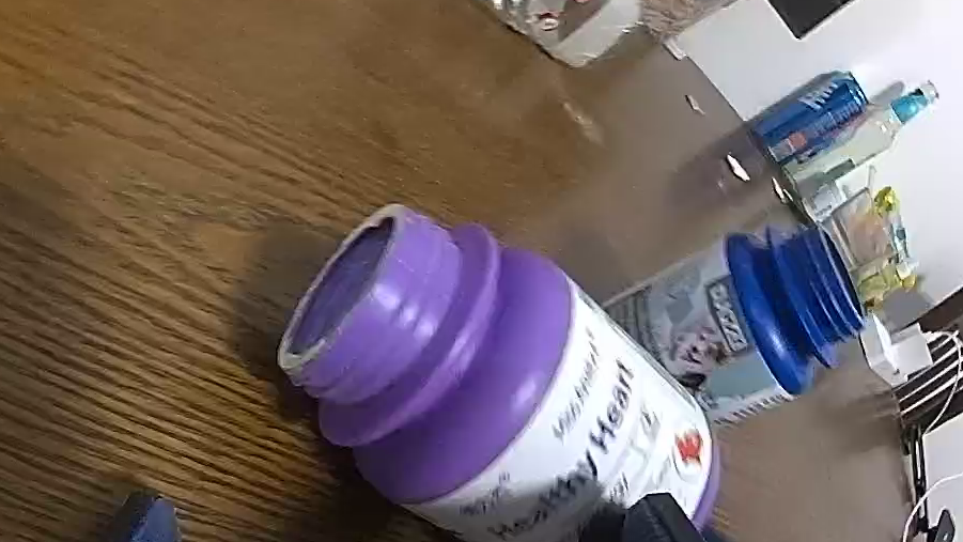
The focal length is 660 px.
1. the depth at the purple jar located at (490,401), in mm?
118
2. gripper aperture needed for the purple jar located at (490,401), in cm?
7.6
